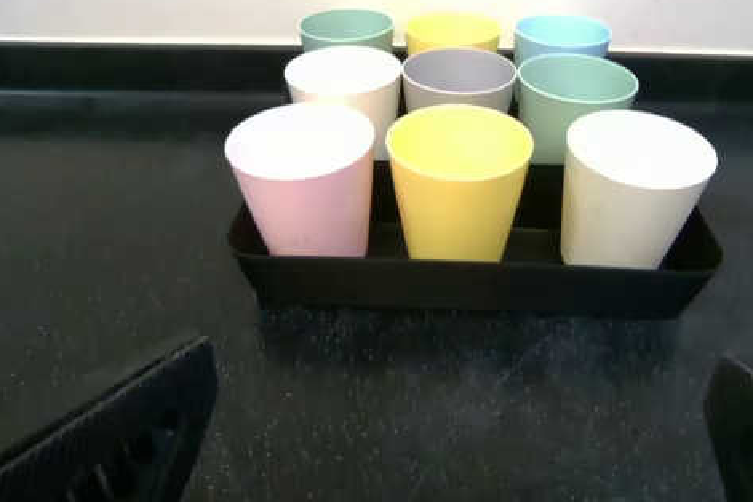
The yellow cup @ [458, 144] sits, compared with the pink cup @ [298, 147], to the right in the photo.
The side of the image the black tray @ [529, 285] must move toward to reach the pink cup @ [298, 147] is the left.
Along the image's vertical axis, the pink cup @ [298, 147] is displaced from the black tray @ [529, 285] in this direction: up.
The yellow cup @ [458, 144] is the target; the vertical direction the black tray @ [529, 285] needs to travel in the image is up.
